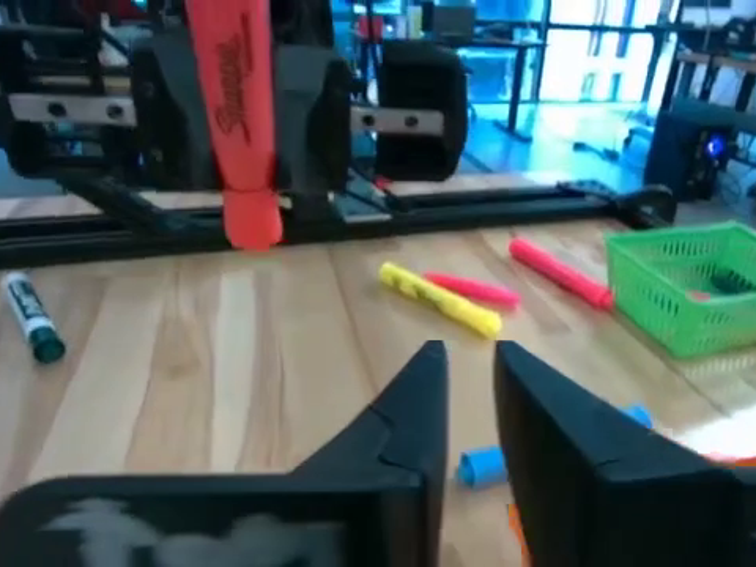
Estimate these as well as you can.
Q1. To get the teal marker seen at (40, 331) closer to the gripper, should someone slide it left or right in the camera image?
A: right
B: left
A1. A

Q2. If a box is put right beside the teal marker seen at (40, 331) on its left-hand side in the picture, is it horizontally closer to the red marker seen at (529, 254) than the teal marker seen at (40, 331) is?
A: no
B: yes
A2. A

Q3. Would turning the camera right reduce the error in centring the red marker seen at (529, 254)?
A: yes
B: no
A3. A

